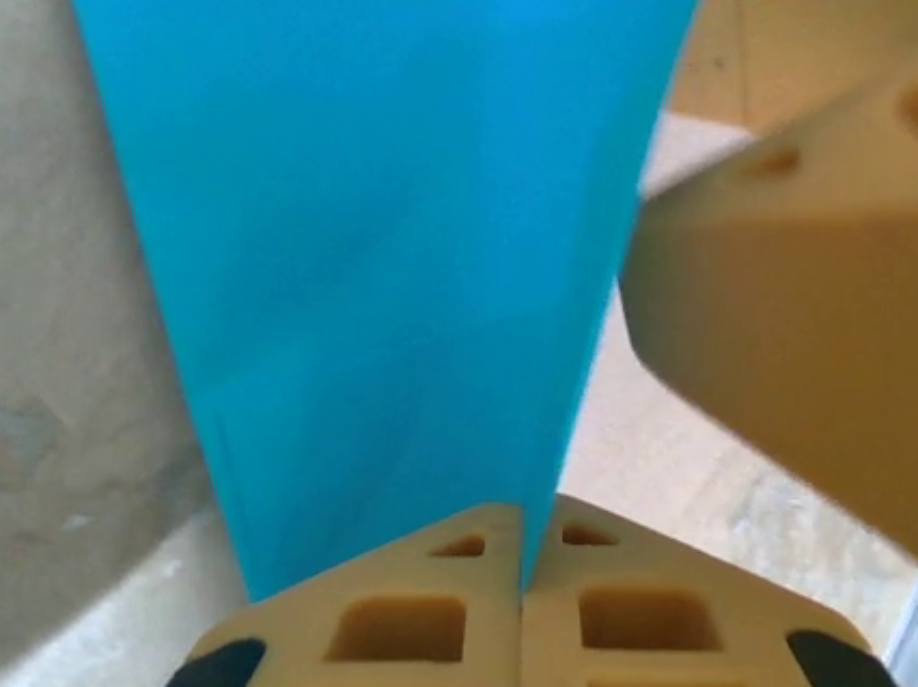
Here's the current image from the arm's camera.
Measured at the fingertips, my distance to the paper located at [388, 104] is five centimetres.
